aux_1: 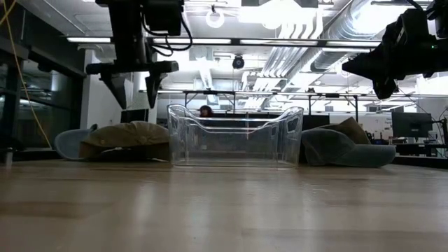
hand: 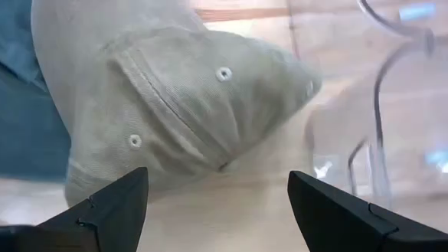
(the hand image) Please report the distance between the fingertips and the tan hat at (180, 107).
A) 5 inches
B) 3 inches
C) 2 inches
C
